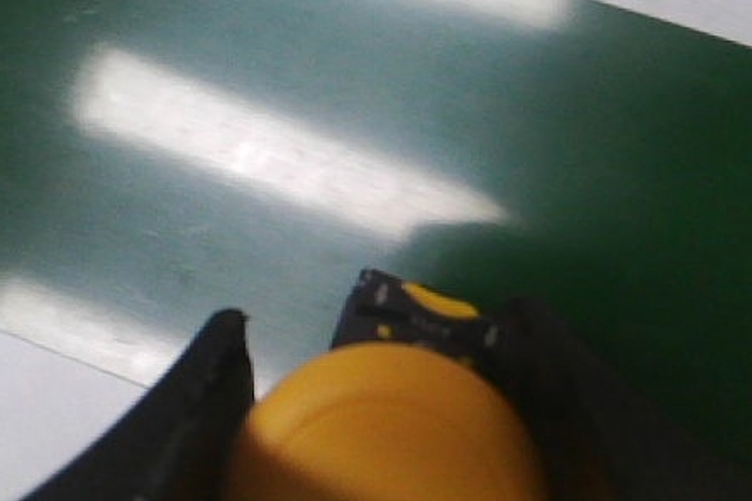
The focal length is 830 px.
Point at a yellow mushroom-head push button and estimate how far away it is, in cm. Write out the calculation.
Location: (383, 457)
Opposite edges: (231, 455), (536, 455)
Apparent size = 536 - 231 = 305 px
Real size: about 3.3 cm
Depth = focal length * real size / apparent size = 830 * 3.3 / 305 = 9.0 cm
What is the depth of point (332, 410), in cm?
8.7
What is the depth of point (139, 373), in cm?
24.5
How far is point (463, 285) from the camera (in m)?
0.235
